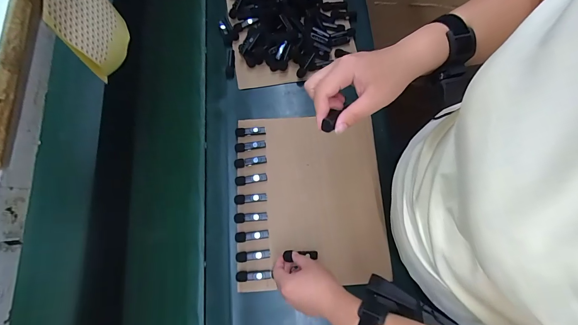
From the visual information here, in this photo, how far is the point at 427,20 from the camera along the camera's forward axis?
902 millimetres

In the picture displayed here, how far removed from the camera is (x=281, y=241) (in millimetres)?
598

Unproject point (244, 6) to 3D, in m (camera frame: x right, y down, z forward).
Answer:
(-0.106, -0.378, 0.721)

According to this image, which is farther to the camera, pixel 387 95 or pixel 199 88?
pixel 199 88

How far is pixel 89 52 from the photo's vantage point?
0.309 m

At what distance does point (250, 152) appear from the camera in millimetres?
643

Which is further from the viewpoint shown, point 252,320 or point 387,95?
point 252,320

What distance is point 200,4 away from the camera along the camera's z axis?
782 mm

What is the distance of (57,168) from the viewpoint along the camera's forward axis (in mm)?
679

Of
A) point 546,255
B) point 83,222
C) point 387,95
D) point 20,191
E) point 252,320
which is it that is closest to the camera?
point 546,255

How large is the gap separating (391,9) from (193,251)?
0.867m

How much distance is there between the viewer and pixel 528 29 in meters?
0.225

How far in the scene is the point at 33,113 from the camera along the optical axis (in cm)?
24.1

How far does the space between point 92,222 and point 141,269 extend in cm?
15.6

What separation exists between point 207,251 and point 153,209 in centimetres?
23.4

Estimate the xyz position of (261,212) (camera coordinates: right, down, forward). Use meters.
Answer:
(-0.055, 0.101, 0.611)

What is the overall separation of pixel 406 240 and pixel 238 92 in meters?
0.475

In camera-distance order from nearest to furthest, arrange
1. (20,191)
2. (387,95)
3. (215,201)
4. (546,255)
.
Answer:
(546,255) → (20,191) → (387,95) → (215,201)

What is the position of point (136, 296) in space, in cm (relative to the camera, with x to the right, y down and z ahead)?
(-35.0, 30.7, 71.7)

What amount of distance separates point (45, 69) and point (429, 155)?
16.24 inches

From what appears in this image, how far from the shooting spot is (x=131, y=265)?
2.441ft

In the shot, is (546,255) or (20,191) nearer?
(546,255)

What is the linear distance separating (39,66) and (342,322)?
42.6 cm
